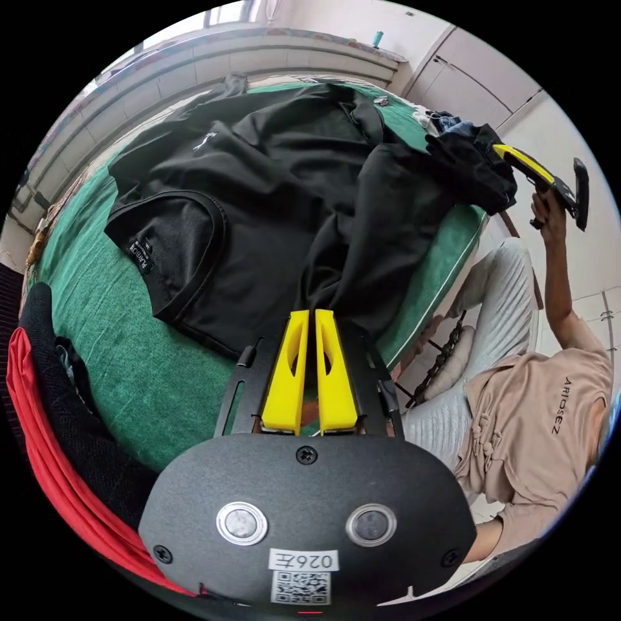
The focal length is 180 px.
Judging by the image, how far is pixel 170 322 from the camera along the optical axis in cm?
16.3

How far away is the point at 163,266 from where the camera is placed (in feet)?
0.554

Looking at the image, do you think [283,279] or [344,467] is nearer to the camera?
[344,467]

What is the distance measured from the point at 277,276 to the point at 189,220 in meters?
0.141

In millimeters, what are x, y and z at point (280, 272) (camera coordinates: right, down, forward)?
(-34, -46, 184)

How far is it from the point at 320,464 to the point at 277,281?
0.166 metres

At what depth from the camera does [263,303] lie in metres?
0.180

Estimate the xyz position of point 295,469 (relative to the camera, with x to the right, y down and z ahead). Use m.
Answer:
(-0.005, 0.045, 0.042)

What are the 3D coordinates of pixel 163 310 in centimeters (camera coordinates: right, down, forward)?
(-15.8, -0.7, 15.5)

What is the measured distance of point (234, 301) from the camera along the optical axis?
0.177 m

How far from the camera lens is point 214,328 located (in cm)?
16.9

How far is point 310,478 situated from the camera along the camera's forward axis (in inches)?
1.58

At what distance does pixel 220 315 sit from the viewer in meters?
0.173

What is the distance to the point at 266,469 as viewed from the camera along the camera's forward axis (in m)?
0.041

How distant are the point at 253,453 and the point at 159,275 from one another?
0.732 ft

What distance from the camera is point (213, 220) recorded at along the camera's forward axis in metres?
0.180

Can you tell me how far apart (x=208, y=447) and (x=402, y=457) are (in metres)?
0.063

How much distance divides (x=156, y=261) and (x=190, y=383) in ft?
0.496

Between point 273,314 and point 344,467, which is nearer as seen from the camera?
point 344,467

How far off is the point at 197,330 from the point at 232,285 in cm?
6.0

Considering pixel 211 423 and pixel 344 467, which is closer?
pixel 344 467
